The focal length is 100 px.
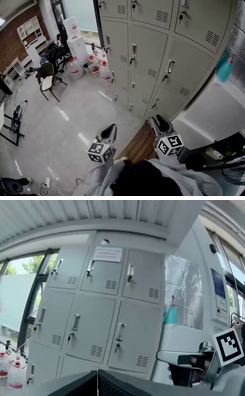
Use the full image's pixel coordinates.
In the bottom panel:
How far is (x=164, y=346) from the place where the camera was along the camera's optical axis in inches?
21.46

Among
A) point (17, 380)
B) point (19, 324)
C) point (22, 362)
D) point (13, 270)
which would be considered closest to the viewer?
point (17, 380)

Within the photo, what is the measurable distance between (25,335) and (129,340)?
1.783 metres

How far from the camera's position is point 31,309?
4.032 feet

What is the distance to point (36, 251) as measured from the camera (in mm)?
1691

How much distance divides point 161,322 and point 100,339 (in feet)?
1.318

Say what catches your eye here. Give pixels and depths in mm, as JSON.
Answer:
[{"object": "lockers", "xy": [97, 319], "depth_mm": 582}]

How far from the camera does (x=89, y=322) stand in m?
0.568

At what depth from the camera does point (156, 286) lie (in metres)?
0.709

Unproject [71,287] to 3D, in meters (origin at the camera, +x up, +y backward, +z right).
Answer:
(0.090, -0.647, -0.353)

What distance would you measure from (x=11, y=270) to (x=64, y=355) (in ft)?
9.657

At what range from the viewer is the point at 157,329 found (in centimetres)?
60.3

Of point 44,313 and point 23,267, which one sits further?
point 23,267

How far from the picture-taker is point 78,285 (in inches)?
25.87

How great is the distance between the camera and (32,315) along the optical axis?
1.217 meters

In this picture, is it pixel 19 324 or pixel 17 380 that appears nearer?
pixel 17 380

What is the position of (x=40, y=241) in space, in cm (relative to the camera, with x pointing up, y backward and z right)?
(125.2, -146.1, -149.6)

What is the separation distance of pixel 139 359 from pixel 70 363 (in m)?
0.445
